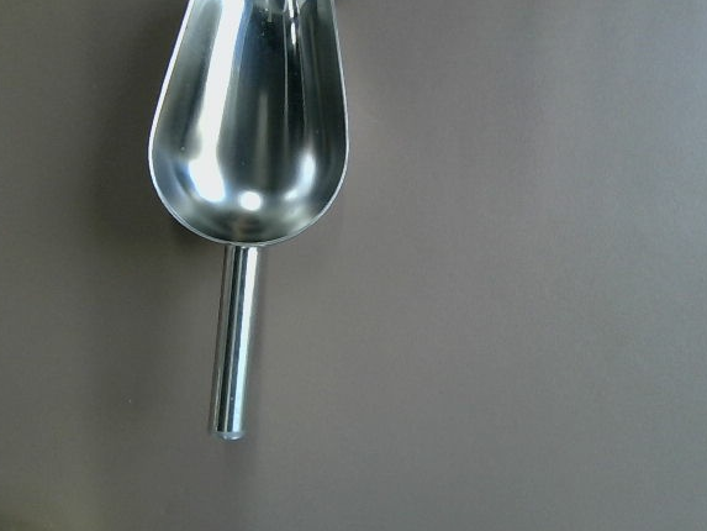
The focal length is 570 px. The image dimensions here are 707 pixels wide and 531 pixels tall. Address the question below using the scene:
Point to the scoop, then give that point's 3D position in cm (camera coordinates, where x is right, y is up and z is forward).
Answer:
(249, 132), at (-5.4, 6.9, 29.2)

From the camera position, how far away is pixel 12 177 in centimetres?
31.2

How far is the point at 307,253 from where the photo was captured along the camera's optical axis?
1.060ft

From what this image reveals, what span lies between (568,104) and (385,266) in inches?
5.33

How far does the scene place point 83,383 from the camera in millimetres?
328

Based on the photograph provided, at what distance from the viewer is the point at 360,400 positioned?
1.098ft

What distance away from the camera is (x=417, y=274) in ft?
1.072

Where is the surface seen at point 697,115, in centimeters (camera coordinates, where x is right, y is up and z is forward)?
(19.2, 8.4, 32.1)

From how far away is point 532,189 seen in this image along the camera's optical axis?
32.3 centimetres

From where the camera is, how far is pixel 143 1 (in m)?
0.303

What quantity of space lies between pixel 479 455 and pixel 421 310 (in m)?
0.094

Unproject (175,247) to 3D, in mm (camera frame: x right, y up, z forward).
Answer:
(-101, 10, 320)

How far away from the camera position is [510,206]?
324 mm

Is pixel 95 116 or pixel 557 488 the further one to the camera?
pixel 557 488

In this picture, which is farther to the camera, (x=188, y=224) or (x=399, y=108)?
(x=399, y=108)

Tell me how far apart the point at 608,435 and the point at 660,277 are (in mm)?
97

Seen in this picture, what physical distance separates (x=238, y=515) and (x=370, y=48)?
0.919ft

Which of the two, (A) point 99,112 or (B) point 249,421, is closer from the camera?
(A) point 99,112
